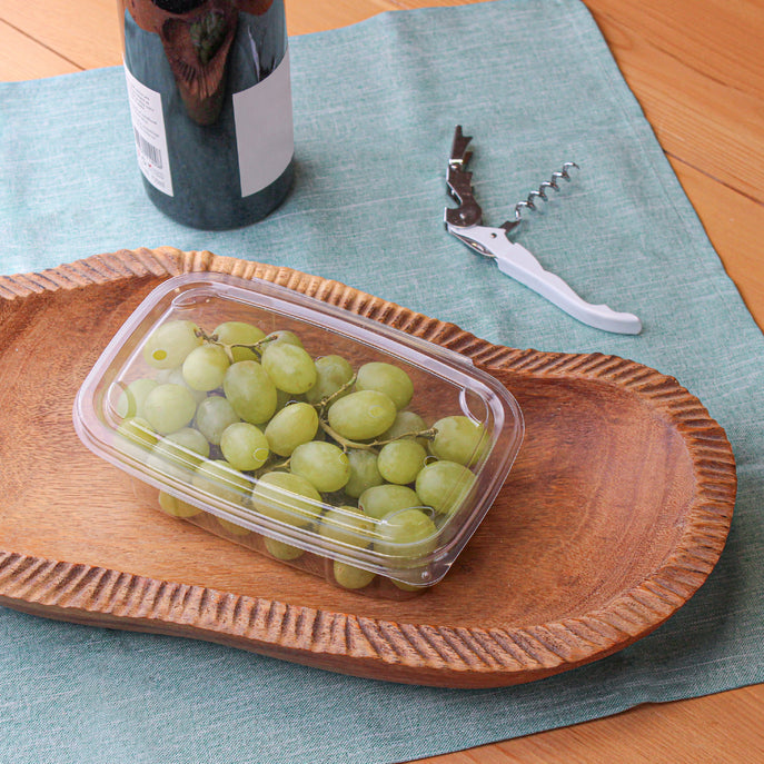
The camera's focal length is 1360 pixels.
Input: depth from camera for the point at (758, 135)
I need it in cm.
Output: 74.6 cm
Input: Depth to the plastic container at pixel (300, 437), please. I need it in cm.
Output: 52.9 cm
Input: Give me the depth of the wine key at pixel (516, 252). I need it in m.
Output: 0.681 m
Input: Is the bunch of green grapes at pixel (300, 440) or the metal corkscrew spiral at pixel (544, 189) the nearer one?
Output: The bunch of green grapes
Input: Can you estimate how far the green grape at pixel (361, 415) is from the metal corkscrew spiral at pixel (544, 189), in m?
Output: 0.238 m
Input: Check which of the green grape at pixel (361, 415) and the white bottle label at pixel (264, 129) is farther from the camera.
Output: The white bottle label
